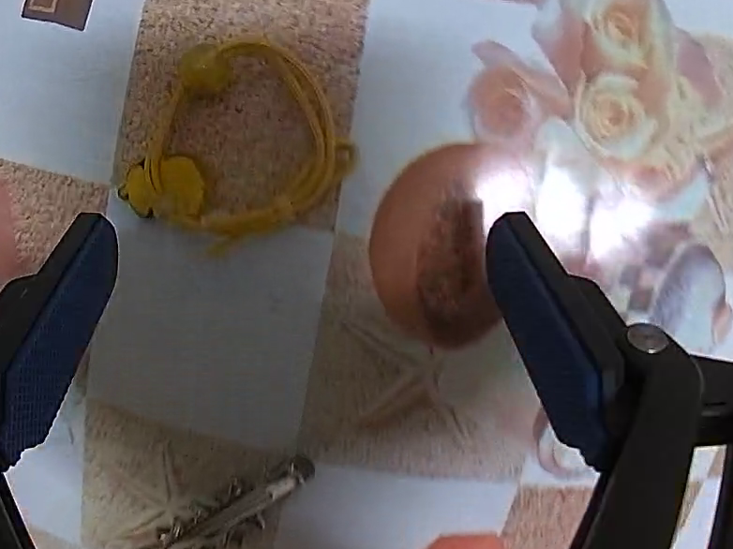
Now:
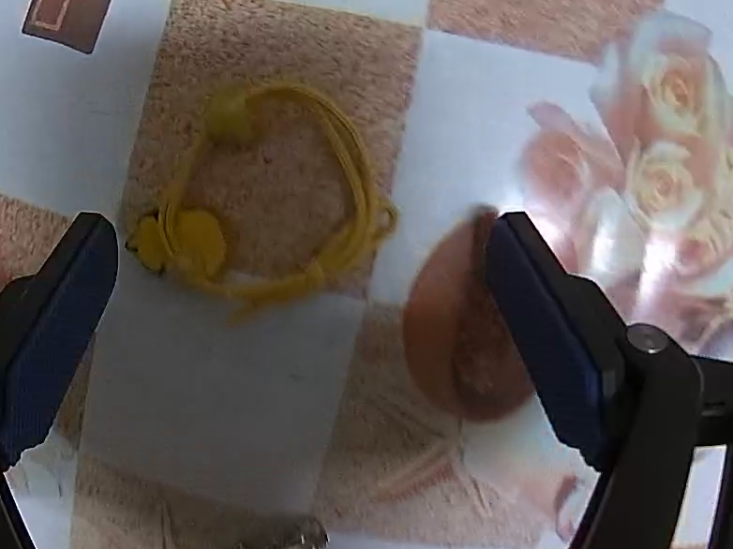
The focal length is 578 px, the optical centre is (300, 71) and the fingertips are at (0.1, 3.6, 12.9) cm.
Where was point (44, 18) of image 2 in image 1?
[40, 2]
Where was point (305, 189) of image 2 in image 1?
[272, 132]
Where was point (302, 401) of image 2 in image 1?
[281, 329]
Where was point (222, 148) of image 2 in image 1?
[198, 101]
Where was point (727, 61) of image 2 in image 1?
out of view
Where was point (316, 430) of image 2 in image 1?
[296, 358]
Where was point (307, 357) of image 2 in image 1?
[283, 286]
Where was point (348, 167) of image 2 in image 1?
[309, 112]
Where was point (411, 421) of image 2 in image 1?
[385, 347]
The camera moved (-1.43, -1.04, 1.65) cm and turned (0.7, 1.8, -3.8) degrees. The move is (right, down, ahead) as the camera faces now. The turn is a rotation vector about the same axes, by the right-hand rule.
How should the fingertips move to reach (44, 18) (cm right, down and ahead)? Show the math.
Same point in image 1: (40, 2)
Lens distortion: too large to triangulate
Estimated depth ~ 15.2 cm
Right of the camera ~ -7.2 cm
Down from the camera ~ -1.5 cm
From the fingertips = (right, down, depth) - fingertips = (-7.2, -1.5, 15.2) - (0.1, 3.6, 12.9) = (-7.3, -5.1, 2.3) cm
Is that point where the fingertips would close? no
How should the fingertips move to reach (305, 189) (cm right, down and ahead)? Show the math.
Same point in image 1: (272, 132)
Lens distortion: small
Without the rotation = (272, 132) rotated by (-0.7, -1.8, 3.8) degrees = (249, 137)
Disparity in x = 249 - 305 = -56 px
Pixels from centre = 249 - 300 = -51 px
Depth = (focal length * move right - pixels from centre * move ahead) / disparity = (578 * (-1.43) - (-51) * 1.65) / (-56) = (-826.54 - (-84.15)) / (-56) = -742.39 / (-56) = 13.3 cm
Right of the camera = (x - centre x) * depth / focal length = (305 - 300) * 13.3 / 578 = 0.1 cm
Down from the camera = (y - centre y) * depth / focal length = (189 - 71) * 13.3 / 578 = 2.7 cm
From the fingertips = (right, down, depth) - fingertips = (0.1, 2.7, 13.3) - (0.1, 3.6, 12.9) = (0.0, -0.9, 0.4) cm
Is that point where the fingertips would close? maybe
